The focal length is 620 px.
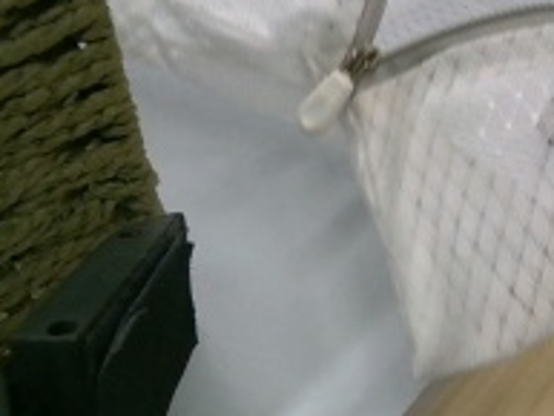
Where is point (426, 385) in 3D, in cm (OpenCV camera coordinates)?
(4.0, 4.8, 16.2)

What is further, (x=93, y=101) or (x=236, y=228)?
(x=236, y=228)

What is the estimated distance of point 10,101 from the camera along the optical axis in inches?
3.90

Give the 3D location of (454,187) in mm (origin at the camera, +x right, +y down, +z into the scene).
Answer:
(49, -5, 166)

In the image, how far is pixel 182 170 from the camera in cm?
21.9

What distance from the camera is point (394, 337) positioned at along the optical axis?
0.172 m

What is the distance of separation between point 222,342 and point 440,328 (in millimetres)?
59

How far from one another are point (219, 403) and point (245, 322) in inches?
0.96

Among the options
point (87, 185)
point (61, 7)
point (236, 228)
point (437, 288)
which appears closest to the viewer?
point (61, 7)

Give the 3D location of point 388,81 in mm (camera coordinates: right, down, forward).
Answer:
(32, -36, 173)

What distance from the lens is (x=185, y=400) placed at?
0.161 metres

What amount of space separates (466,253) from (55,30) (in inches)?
4.53

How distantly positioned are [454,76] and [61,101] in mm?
108

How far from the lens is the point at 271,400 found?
160mm

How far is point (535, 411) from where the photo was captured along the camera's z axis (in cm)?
16.7

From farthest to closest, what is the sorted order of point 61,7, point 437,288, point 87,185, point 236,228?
point 236,228 → point 437,288 → point 87,185 → point 61,7

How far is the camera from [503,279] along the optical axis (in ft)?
0.538

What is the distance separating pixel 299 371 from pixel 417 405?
0.032 metres

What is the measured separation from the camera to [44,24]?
0.095 metres

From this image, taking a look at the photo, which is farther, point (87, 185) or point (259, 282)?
point (259, 282)

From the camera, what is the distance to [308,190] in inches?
8.31
